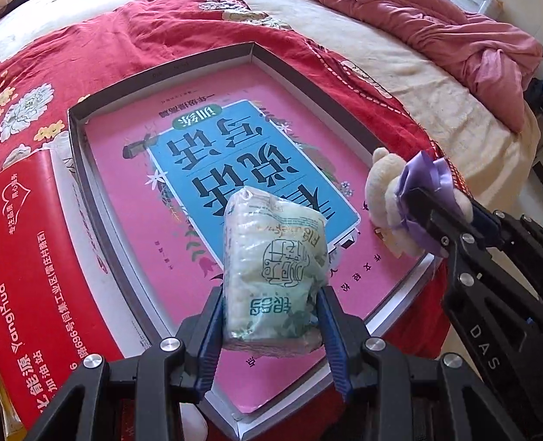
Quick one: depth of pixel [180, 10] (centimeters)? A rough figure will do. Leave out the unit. 37
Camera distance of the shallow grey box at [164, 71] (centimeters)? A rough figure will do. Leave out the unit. 23
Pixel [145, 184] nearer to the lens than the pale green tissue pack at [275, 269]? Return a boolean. False
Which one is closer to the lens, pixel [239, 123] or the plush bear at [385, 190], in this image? plush bear at [385, 190]
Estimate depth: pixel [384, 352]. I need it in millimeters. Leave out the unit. 71
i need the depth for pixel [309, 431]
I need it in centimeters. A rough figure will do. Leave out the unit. 14
